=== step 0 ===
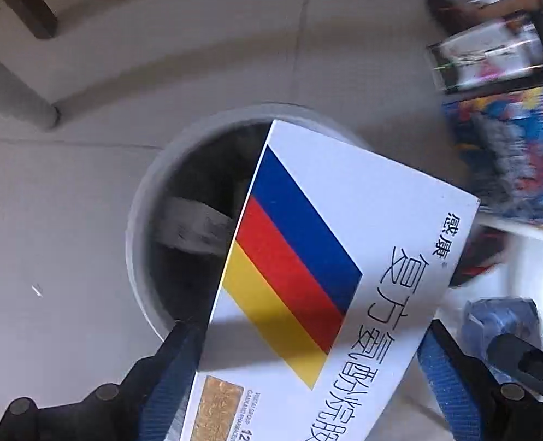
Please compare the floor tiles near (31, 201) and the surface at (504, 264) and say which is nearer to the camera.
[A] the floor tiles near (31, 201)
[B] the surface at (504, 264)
[A]
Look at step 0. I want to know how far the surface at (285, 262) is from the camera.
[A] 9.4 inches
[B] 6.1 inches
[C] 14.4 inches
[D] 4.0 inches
[D]
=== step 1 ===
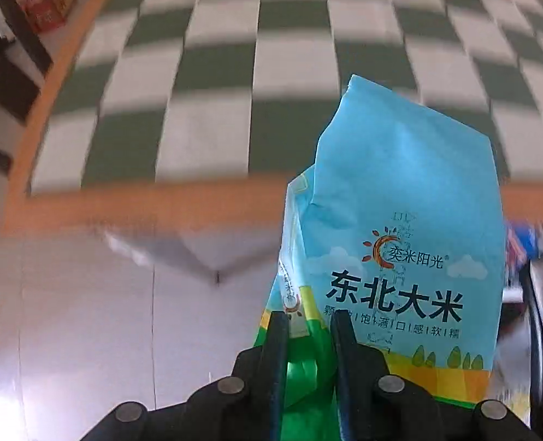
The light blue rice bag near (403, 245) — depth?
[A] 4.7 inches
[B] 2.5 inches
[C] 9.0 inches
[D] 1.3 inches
[A]
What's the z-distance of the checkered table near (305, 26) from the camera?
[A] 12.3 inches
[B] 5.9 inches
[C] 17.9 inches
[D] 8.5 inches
[A]
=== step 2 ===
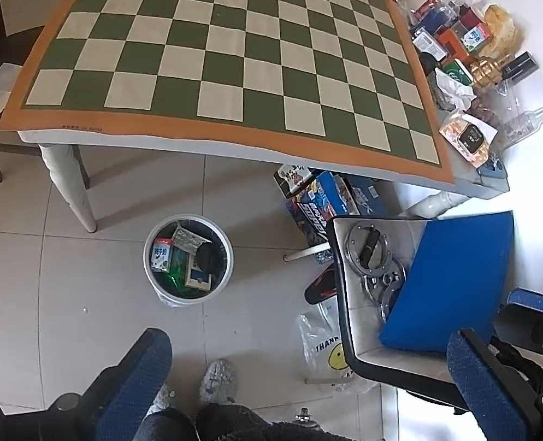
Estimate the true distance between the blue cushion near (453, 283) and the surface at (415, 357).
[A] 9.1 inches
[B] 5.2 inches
[A]
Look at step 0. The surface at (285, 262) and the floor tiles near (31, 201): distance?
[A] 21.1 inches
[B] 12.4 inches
[A]
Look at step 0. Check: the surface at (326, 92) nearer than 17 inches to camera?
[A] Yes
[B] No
[B]
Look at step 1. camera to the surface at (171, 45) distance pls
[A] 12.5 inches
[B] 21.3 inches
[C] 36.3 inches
[A]
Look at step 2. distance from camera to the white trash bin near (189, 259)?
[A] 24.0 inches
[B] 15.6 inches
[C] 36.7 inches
[C]
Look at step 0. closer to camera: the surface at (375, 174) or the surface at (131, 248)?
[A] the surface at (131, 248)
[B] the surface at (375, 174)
[B]
